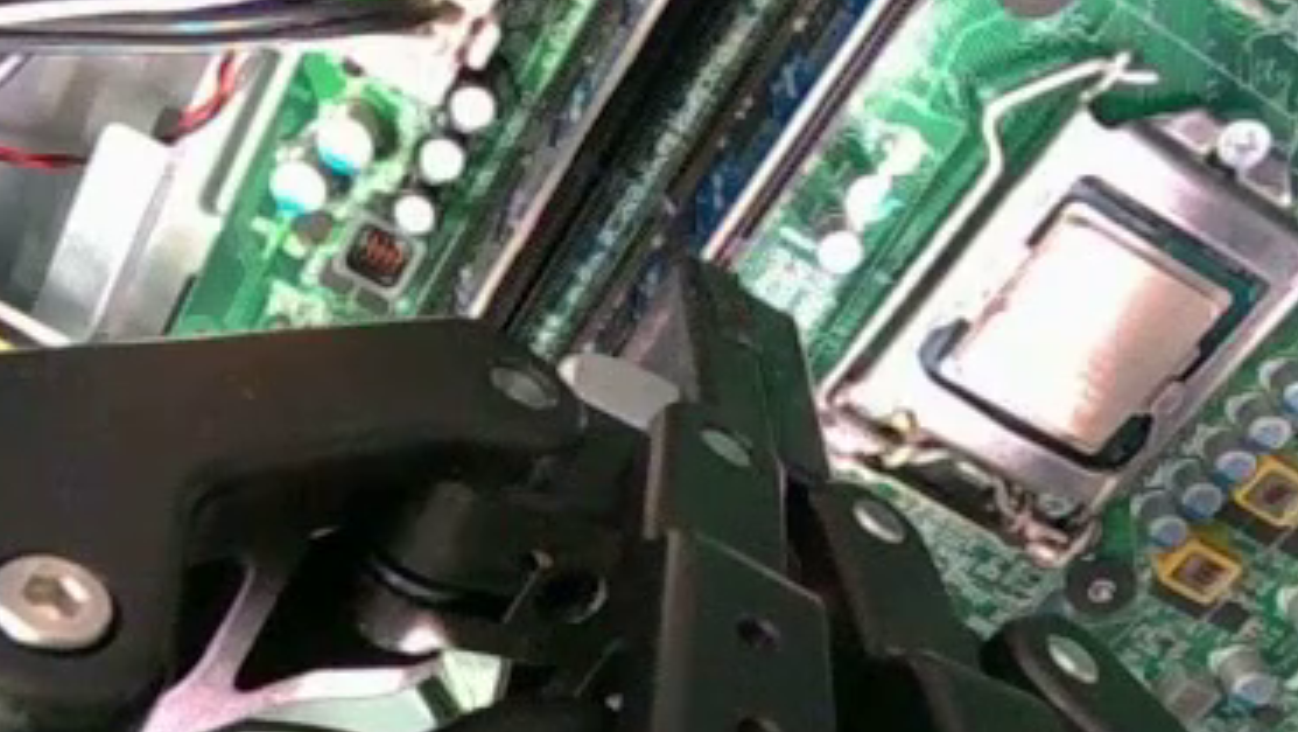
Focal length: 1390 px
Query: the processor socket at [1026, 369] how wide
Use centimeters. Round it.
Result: 6
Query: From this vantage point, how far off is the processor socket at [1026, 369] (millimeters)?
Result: 209
